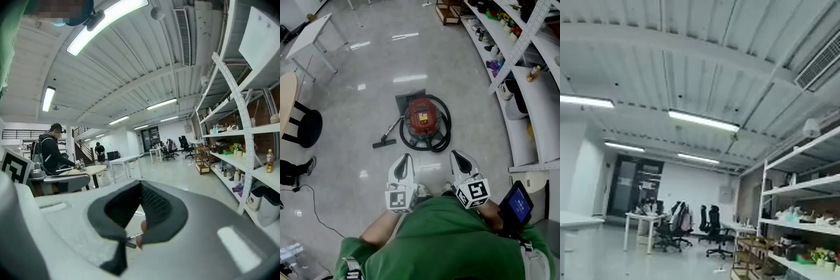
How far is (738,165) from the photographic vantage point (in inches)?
229.07

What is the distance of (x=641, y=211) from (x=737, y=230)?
2.080m

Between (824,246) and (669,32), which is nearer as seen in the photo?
(824,246)

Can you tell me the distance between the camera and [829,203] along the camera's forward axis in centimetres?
183.3

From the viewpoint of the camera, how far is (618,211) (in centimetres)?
598.2

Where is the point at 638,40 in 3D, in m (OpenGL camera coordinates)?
(-0.718, 1.099, -2.199)

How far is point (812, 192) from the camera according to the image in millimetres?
1902

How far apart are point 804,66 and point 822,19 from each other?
67.5cm

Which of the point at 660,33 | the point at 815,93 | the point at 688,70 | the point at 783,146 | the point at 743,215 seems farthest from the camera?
the point at 743,215

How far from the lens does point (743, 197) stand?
18.970 ft

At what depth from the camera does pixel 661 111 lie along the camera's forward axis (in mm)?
4195

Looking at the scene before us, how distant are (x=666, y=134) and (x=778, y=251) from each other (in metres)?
4.220

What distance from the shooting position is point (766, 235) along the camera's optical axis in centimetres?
307.9

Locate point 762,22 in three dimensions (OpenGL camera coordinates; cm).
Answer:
(53.4, 122.5, -180.6)

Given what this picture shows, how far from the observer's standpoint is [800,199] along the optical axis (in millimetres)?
2521

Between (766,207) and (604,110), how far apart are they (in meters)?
4.008

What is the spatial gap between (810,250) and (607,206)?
6.150 meters

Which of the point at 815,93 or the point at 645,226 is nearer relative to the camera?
the point at 815,93

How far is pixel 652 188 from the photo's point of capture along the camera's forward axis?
6100 millimetres

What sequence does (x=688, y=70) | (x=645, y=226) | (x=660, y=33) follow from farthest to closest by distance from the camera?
(x=645, y=226)
(x=688, y=70)
(x=660, y=33)

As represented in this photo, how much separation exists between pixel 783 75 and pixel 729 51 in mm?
697

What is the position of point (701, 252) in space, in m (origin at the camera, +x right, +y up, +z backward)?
(-0.103, -2.614, -4.075)

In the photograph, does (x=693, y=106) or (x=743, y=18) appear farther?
(x=693, y=106)
